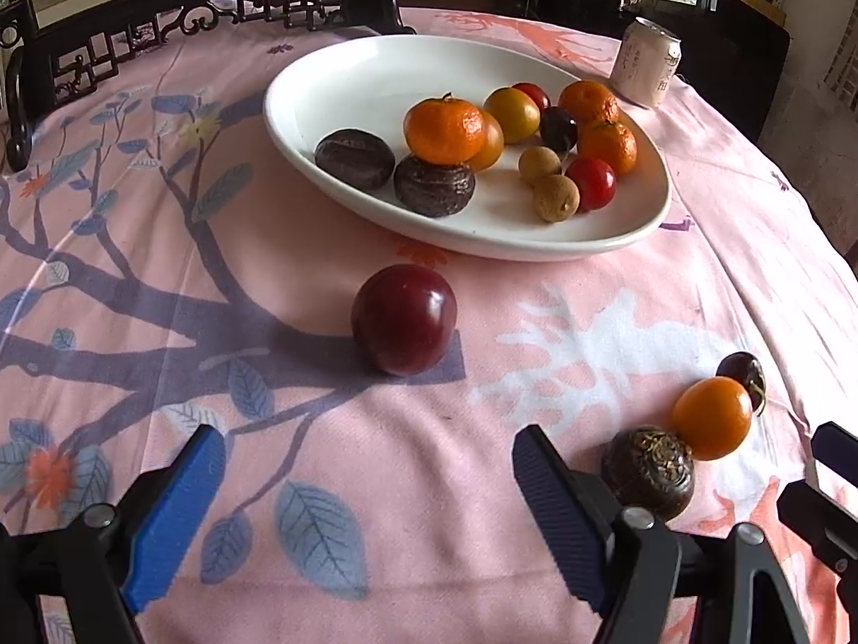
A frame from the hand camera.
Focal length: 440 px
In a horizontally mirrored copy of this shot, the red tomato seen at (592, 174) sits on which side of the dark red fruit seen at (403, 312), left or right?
left
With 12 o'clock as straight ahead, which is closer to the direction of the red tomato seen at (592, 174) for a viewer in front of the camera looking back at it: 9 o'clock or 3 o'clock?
9 o'clock
